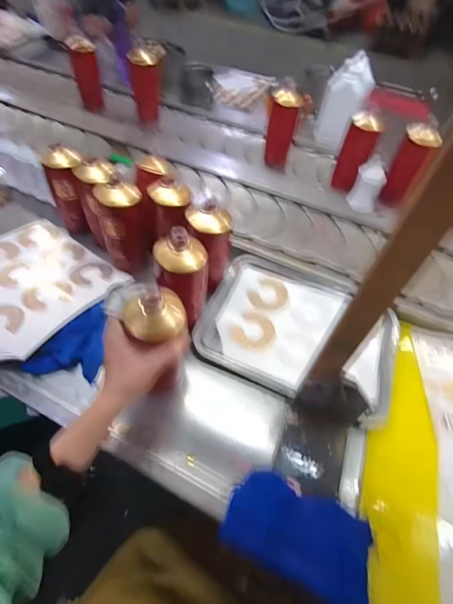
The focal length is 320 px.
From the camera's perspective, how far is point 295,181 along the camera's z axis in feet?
3.028

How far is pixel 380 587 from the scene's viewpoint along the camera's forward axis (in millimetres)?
390

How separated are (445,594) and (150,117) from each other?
1283 millimetres

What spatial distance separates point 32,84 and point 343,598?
5.287 feet

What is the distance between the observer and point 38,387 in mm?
519

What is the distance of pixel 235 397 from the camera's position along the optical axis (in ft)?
2.189

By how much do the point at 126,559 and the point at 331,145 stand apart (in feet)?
3.795

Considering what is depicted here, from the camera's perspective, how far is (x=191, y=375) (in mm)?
665

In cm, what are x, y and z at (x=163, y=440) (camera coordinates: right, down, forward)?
(-10.1, 22.0, 51.0)

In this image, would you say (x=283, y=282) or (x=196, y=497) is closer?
(x=196, y=497)

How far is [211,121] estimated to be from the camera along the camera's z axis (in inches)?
42.58

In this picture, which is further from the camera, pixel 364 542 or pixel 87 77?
pixel 87 77

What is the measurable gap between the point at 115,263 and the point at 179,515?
0.472 metres

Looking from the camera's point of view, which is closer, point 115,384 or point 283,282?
point 115,384

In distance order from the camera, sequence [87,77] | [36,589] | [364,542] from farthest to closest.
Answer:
[87,77], [364,542], [36,589]

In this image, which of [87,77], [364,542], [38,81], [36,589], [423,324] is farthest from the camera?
[38,81]

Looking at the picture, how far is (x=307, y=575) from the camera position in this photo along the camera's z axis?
13.95 inches

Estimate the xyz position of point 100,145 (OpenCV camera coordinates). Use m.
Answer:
(-0.369, -0.456, 0.935)

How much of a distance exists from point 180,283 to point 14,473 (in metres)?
0.309

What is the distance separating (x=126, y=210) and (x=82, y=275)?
0.600 feet

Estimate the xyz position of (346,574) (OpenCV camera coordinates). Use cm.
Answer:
(13.9, 31.6, 37.1)

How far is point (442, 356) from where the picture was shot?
606mm

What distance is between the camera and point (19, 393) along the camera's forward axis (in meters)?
0.508
